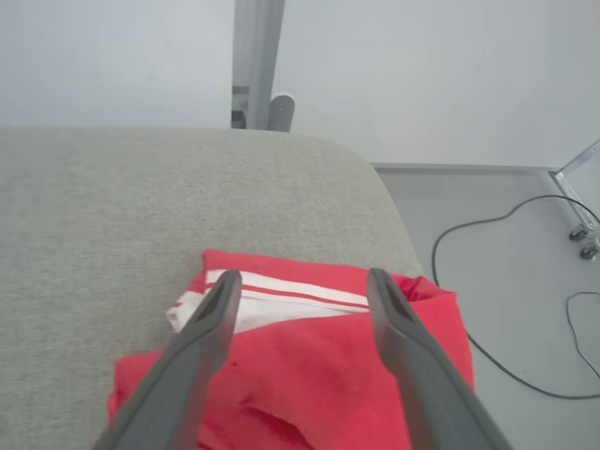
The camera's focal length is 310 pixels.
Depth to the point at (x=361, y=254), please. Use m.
0.294 m.
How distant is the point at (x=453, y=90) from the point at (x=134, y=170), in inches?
25.2 in.
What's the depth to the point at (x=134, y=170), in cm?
28.4 cm.
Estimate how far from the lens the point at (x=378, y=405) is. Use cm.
18.2 cm.
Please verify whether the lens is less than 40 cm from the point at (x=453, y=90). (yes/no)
No.
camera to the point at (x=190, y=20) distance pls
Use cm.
36.8 cm.
